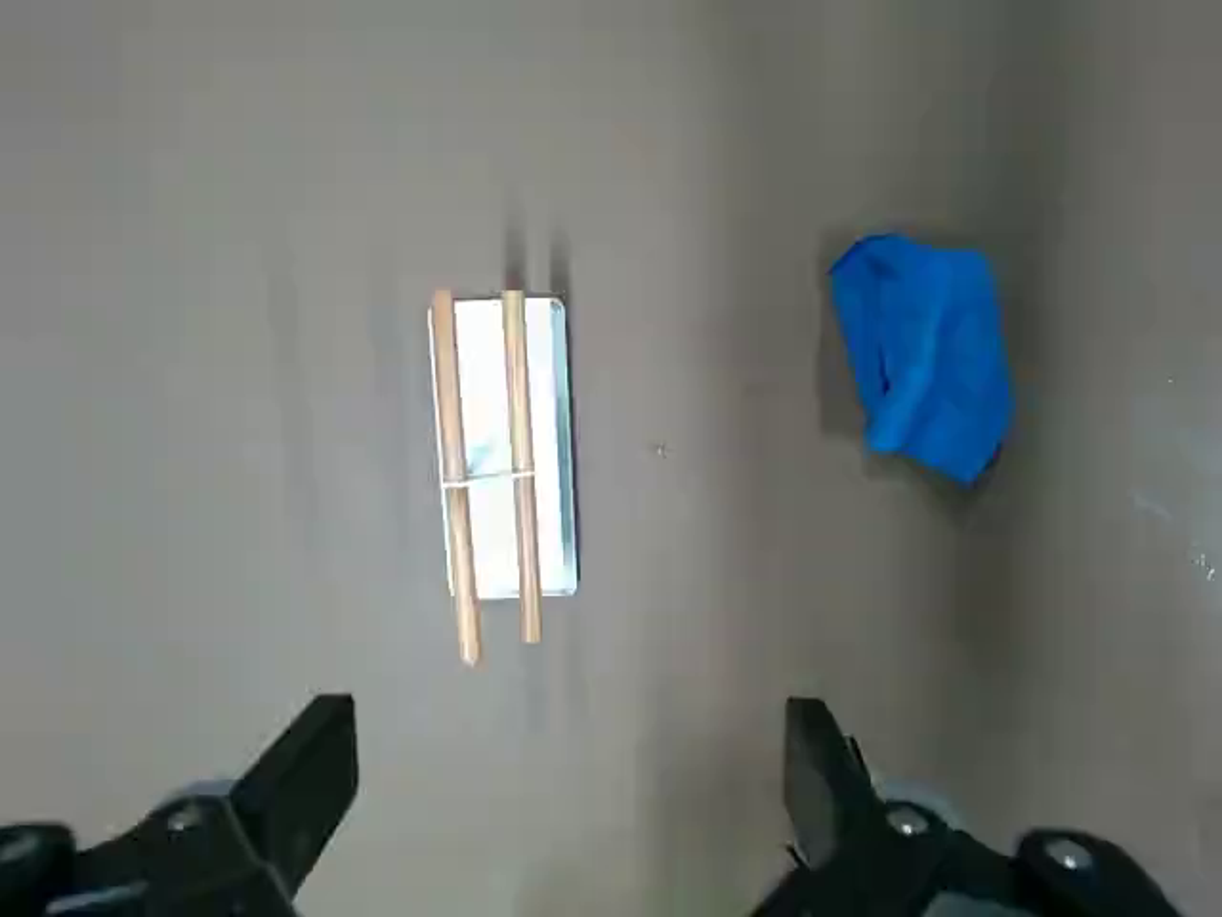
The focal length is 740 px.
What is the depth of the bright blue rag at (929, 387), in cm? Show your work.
Physical size ≈ 18.7 cm
Endpoints: (904, 237), (944, 472)
Size in the image = √((944 - 904)² + (472 - 237)²) = 238 px
Depth = focal length · physical size / size in the image = 740 · 18.7 / 238 = 58.1 cm
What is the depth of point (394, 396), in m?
0.587
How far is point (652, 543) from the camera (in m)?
0.606
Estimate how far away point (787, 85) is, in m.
0.550
